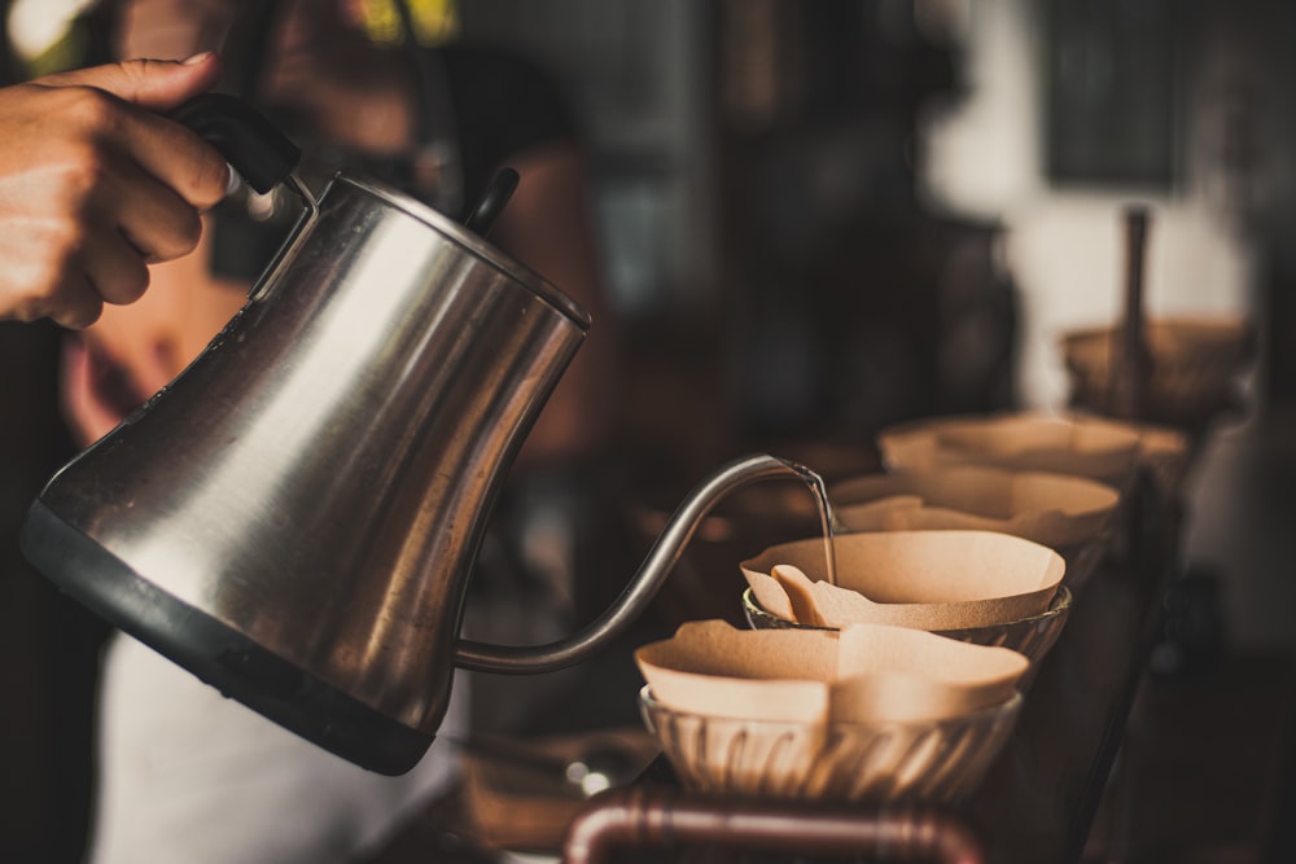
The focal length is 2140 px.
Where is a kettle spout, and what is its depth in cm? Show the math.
Position in the image: (642, 578)
Edges: (481, 671), (789, 461)
Size in the image = √((789 - 481)² + (671 - 461)²) = 373 px
Real size ≈ 13.0 cm
Distance = focal length · real size / size in the image = 2140 · 13.0 / 373 = 74.6 cm
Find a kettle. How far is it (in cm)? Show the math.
Position in the image: (337, 470)
Edges: (220, 684), (467, 231)
Size in the image = √((467 - 220)² + (684 - 231)²) = 516 px
Real size ≈ 17.7 cm
Distance = focal length · real size / size in the image = 2140 · 17.7 / 516 = 73.4 cm
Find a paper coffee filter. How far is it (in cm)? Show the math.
Position in the image: (826, 675)
Edges: (639, 667), (1020, 675)
Size in the image = √((1020 - 639)² + (675 - 667)²) = 381 px
Real size ≈ 12.4 cm
Distance = focal length · real size / size in the image = 2140 · 12.4 / 381 = 69.6 cm
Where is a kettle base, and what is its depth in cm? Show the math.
Position in the image: (218, 648)
Edges: (23, 531), (412, 764)
Size in the image = √((412 - 23)² + (764 - 531)²) = 453 px
Real size ≈ 15.1 cm
Distance = focal length · real size / size in the image = 2140 · 15.1 / 453 = 71.3 cm
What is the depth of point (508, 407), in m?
0.755
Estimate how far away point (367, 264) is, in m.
0.740
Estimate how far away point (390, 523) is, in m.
0.728
